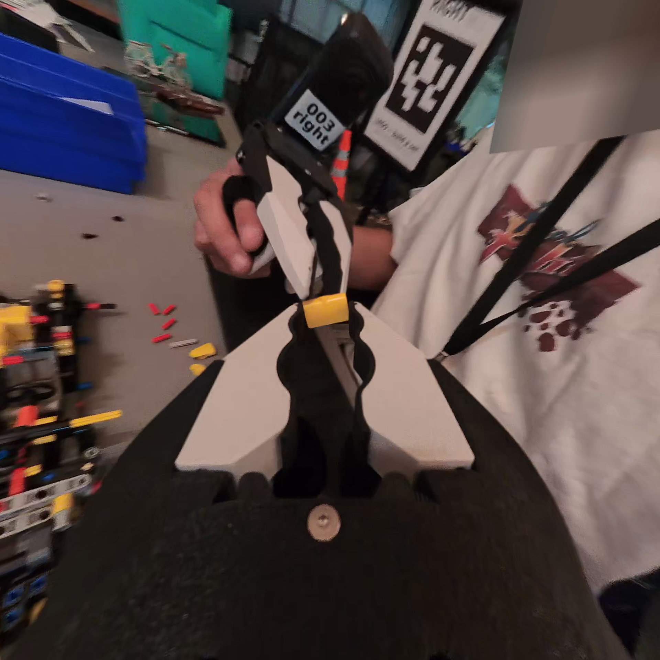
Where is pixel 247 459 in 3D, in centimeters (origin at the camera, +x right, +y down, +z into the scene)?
(-1.9, 3.0, 6.4)

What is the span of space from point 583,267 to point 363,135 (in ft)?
2.304

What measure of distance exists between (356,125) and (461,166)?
3208 mm

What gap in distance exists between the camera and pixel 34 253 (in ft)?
0.922

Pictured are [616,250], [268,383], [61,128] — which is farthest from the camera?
[61,128]

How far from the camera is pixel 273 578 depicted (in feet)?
0.141

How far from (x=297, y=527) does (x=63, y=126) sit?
50.8cm

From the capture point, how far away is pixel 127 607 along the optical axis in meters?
0.040

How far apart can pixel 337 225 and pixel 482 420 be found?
0.161 metres

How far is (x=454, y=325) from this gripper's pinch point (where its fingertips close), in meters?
0.205

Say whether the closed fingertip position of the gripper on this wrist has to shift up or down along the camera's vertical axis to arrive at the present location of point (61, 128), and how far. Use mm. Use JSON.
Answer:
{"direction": "up", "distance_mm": 229}

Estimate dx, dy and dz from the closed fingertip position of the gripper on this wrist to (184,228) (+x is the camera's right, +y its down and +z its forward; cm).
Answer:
(-21.7, -13.8, 26.1)

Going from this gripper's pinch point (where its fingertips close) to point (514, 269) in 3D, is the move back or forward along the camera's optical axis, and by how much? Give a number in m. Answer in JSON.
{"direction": "forward", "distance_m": 0.104}

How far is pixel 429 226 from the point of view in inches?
14.79

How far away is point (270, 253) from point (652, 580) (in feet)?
1.753

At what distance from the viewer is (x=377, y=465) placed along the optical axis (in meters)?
0.074

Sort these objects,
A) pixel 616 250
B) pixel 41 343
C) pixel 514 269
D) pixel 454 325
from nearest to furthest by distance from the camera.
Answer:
pixel 41 343 → pixel 616 250 → pixel 514 269 → pixel 454 325

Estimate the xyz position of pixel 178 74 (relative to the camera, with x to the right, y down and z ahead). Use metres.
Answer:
(-0.505, -0.851, 0.921)

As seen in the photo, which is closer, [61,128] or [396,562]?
[396,562]

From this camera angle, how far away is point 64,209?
0.342 metres

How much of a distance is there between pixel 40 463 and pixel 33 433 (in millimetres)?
22

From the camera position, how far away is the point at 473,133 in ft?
13.198

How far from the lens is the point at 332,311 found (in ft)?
0.488

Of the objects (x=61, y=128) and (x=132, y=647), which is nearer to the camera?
(x=132, y=647)

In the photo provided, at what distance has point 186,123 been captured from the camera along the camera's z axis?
742 millimetres

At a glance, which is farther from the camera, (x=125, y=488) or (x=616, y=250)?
(x=616, y=250)

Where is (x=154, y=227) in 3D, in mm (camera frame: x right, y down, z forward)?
(-246, -144, 388)
